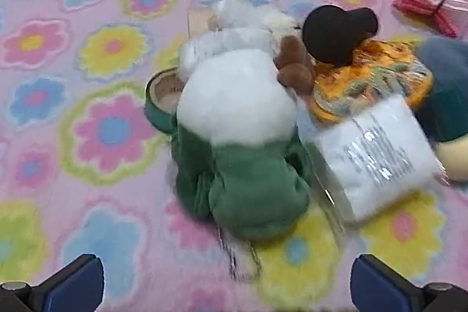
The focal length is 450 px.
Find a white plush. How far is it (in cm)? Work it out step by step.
Position in the image: (234, 99)
Endpoints: (180, 98), (293, 98)
Size in pixels = 293 − 180 = 113 px
Physical size ≈ 5.1 cm
Depth = focal length × physical size ÷ size in pixels = 450 × 5.1 ÷ 113 = 20.3 cm
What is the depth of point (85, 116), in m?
0.279
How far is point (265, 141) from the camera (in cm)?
19.5
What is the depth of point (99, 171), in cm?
25.3
